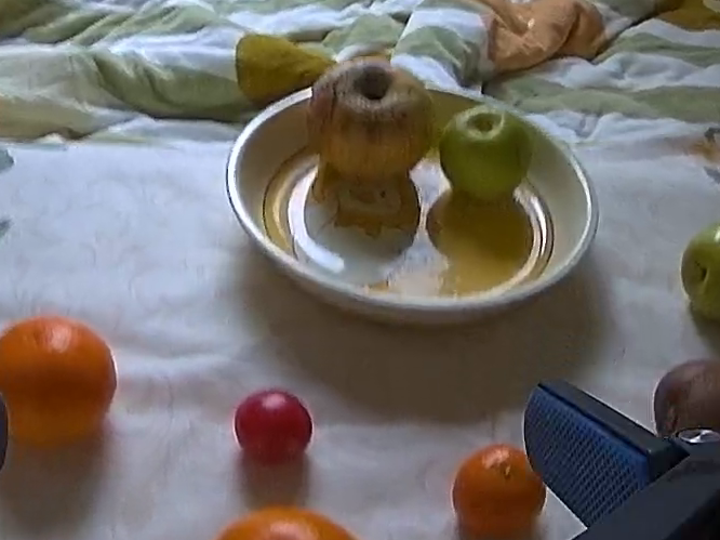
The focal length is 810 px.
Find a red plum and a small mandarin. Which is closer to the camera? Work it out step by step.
Red plum: pixel (272, 425), depth: about 31.5 cm
Small mandarin: pixel (500, 490), depth: about 28.2 cm
Depths: 28.2 < 31.5
Closer to the camera: small mandarin
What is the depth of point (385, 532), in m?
0.298
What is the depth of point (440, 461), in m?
0.324
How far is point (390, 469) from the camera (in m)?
0.322
